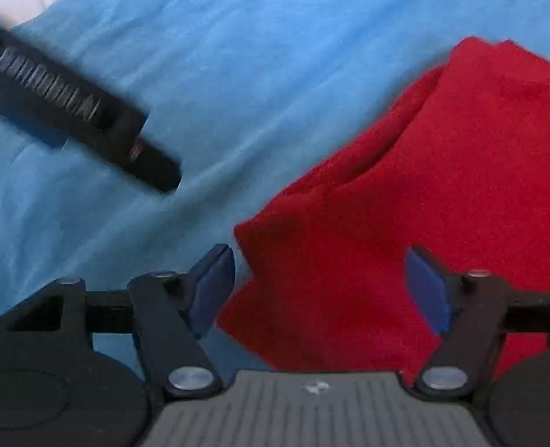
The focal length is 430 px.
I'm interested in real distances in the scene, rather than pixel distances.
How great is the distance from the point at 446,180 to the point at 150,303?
0.154 meters

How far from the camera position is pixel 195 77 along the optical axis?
283 millimetres

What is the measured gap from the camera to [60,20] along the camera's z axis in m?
0.362

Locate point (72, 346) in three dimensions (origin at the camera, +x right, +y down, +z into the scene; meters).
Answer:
(-0.034, 0.022, 0.066)

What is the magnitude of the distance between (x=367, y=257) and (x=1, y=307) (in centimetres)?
18.4

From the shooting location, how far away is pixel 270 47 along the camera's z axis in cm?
29.7

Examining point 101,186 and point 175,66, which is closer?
point 101,186

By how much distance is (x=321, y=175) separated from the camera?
0.205m

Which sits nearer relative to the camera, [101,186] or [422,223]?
[422,223]

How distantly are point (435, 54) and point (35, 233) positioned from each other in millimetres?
286

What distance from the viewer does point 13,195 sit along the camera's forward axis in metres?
0.234

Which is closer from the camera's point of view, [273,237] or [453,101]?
[273,237]

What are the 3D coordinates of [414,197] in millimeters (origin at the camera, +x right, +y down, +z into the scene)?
(60, -10, 180)

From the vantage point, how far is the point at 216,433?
5.1cm

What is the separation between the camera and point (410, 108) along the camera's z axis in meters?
0.234

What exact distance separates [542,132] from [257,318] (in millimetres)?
189

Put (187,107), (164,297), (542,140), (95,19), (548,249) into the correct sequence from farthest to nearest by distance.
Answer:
(95,19), (187,107), (542,140), (548,249), (164,297)

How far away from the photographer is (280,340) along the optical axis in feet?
0.516

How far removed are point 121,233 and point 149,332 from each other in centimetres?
15.0

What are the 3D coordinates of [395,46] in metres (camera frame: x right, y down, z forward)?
(0.087, -0.127, 0.286)

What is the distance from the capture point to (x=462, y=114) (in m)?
0.223

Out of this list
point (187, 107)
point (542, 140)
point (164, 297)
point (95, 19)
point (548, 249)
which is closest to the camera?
point (164, 297)

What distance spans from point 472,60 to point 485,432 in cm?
25.5
